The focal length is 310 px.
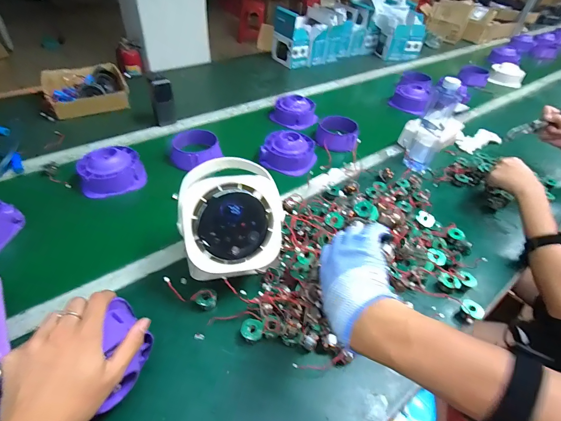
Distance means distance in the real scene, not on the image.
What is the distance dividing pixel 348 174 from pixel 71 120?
780 mm

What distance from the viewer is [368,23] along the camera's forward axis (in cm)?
138.3

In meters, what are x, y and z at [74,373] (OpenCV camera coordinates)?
(-0.193, 0.152, 0.288)

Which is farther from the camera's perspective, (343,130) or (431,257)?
(343,130)

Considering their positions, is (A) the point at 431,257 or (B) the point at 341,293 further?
(A) the point at 431,257

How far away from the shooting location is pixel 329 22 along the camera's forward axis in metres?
1.211

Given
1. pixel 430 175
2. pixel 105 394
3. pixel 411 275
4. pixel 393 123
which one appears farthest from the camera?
pixel 393 123

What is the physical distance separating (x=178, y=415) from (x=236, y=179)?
1.073 ft

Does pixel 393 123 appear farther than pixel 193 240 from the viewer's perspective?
Yes

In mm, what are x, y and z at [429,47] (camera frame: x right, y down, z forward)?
(798, -877, 1663)

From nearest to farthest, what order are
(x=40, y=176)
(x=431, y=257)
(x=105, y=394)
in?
(x=105, y=394)
(x=431, y=257)
(x=40, y=176)

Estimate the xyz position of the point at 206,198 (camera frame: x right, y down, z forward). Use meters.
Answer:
(-0.110, -0.018, 0.457)

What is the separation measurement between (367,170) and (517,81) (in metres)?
1.063

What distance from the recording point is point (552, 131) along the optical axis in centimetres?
78.4

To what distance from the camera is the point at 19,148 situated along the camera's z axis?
2.475ft

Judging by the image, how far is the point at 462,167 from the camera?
0.817 m

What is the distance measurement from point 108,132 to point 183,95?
34.0cm

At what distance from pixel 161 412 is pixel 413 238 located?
0.481 meters

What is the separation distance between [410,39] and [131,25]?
5.709 ft

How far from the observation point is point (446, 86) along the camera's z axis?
0.695 meters

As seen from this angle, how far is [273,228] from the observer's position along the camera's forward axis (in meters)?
0.474

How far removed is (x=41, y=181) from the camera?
705 millimetres

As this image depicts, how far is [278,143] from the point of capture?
801 millimetres
